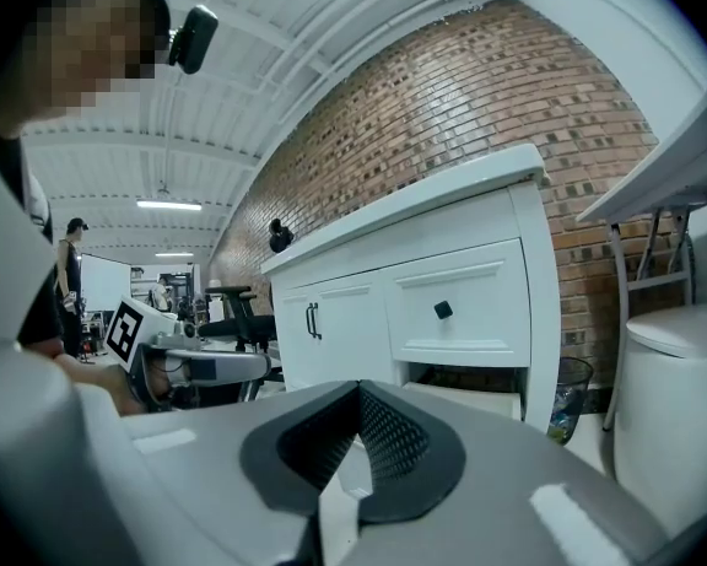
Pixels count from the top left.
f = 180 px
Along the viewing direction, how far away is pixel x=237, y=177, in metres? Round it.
2.68 m.
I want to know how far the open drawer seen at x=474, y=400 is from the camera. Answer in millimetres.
309 mm.
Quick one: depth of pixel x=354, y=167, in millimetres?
1086 mm.
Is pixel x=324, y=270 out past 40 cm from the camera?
Yes.
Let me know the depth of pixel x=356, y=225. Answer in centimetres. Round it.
43 cm.
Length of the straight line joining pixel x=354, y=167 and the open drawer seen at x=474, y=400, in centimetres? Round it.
128 cm.
